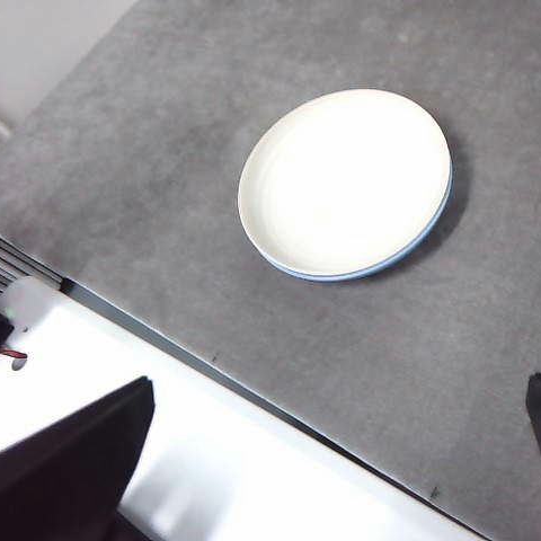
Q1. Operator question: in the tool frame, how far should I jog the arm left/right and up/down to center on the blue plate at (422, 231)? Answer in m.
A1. Move the gripper 0.07 m right and 0.05 m down.

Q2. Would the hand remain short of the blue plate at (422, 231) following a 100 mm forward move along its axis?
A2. yes

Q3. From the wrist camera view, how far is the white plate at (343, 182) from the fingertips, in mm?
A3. About 393 mm.

